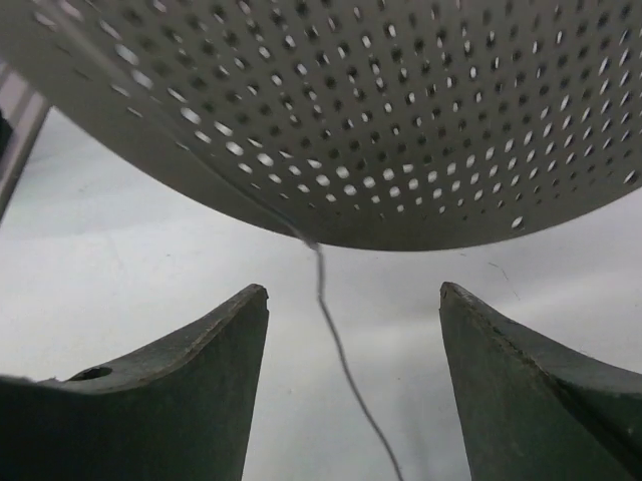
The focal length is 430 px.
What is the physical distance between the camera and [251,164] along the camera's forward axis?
0.087m

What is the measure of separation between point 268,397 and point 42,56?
176mm

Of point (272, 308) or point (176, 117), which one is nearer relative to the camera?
point (176, 117)

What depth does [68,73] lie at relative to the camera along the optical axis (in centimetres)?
7.6

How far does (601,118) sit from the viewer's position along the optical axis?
0.287 ft

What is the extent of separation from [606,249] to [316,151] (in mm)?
267

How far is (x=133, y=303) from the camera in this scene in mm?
252

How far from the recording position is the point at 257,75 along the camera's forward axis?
7.7cm

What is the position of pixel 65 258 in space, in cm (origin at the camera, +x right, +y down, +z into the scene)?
(-15.7, 1.1, 27.7)

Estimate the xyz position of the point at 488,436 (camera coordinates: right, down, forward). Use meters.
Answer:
(0.038, 0.044, 0.094)

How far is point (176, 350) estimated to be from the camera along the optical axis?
0.291 feet

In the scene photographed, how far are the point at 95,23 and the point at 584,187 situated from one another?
10.7 cm

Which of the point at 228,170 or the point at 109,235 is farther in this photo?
the point at 109,235

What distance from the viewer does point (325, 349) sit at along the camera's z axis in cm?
22.9

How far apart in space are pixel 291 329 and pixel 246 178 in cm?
16.0

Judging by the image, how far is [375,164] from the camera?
8.9cm

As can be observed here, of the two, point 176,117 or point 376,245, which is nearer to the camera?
point 176,117
